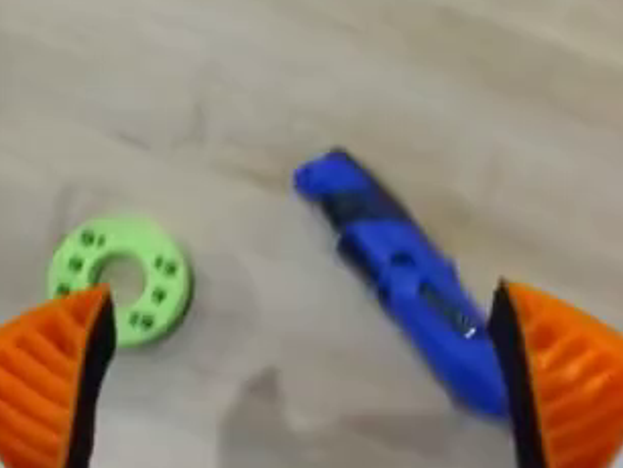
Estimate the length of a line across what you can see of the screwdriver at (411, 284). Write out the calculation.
True size ≈ 5.1 cm
Edge pixels: (383, 307), (446, 258)
Size in pixels = √((446 - 383)² + (307 - 258)²) = 80 px
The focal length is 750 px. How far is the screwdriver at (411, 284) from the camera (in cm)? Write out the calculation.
Depth = focal length · true size / size in pixels = 750 · 5.1 / 80 = 47.8 cm
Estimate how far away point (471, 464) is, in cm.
47.6
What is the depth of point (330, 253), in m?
0.504
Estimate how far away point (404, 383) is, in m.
0.486
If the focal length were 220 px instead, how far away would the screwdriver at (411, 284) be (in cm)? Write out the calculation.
Depth = focal length · true size / size in pixels = 220 · 5.1 / 80 = 14.0 cm
